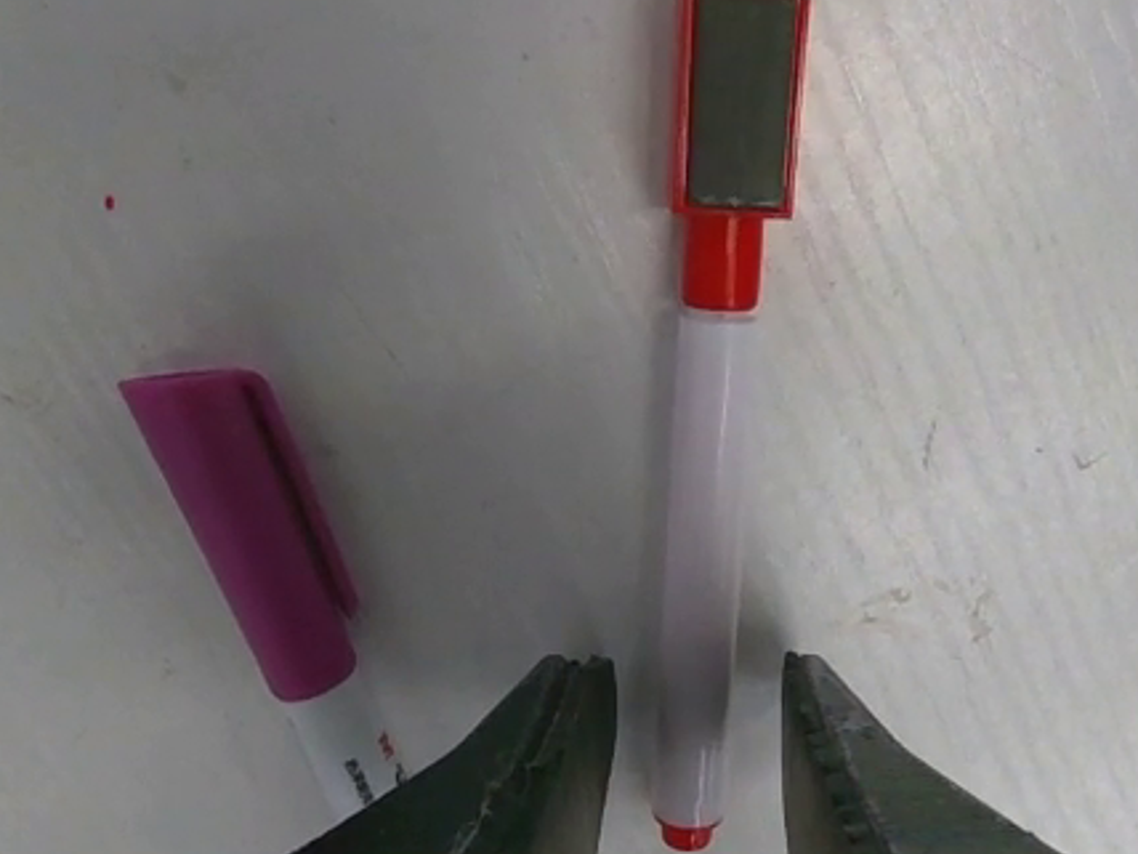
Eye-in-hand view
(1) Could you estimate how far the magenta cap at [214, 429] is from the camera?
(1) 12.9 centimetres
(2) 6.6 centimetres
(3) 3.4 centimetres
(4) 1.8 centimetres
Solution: (1) 12.9 centimetres
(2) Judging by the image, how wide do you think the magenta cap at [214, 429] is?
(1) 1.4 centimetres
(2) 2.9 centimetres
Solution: (1) 1.4 centimetres
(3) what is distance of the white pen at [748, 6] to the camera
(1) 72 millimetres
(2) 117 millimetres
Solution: (2) 117 millimetres
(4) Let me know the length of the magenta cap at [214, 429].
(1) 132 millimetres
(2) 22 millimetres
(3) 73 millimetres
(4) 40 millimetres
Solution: (4) 40 millimetres
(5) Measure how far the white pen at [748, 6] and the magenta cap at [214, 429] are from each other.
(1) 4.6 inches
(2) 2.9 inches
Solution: (2) 2.9 inches
